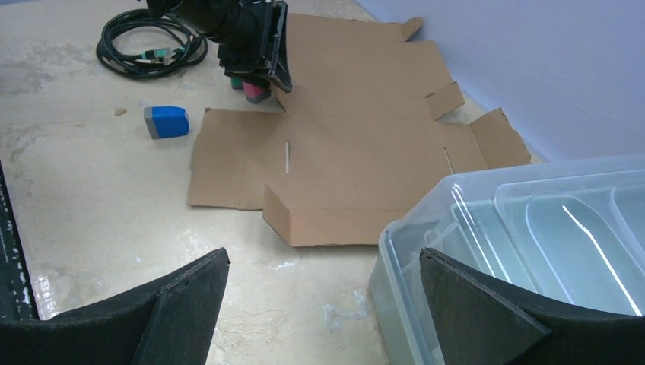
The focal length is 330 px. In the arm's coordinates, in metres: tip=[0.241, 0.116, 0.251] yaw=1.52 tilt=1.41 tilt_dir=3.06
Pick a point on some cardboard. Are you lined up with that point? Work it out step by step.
Cardboard: at (370, 152)
Spot straight below the gripper: (291, 340)
Error right in the picture ≈ 0.107 m
Error up in the picture ≈ 0.271 m
Picture right, in the arm's axes = (cos(yaw), sin(yaw)) = (cos(1.52), sin(1.52)) = (0.051, 0.999)
Picture up, in the arm's axes = (-sin(yaw), cos(yaw)) = (-0.999, 0.051)
Move = error right * picture right + error up * picture up = 0.107 * (0.051, 0.999) + 0.271 * (-0.999, 0.051) = (-0.265, 0.121) m
Goal = tip + move = (0.241, 0.116) + (-0.265, 0.121) = (-0.024, 0.237) m
Length of the move = sqrt((-0.265)^2 + 0.121^2) = 0.291 m
Lined up (within 0.02 m)? 0.291 >= 0.02, so no
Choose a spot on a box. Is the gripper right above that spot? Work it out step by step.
Box: at (538, 223)
Spot straight below the gripper: (291, 340)
Error right in the picture ≈ 0.142 m
Error up in the picture ≈ 0.035 m
Picture right, in the arm's axes = (cos(yaw), sin(yaw)) = (cos(1.52), sin(1.52)) = (0.051, 0.999)
Picture up, in the arm's axes = (-sin(yaw), cos(yaw)) = (-0.999, 0.051)
Move = error right * picture right + error up * picture up = 0.142 * (0.051, 0.999) + 0.035 * (-0.999, 0.051) = (-0.028, 0.144) m
Goal = tip + move = (0.241, 0.116) + (-0.028, 0.144) = (0.213, 0.260) m
Length of the move = sqrt((-0.028)^2 + 0.144^2) = 0.147 m
Lined up (within 0.02 m)? 0.147 >= 0.02, so no
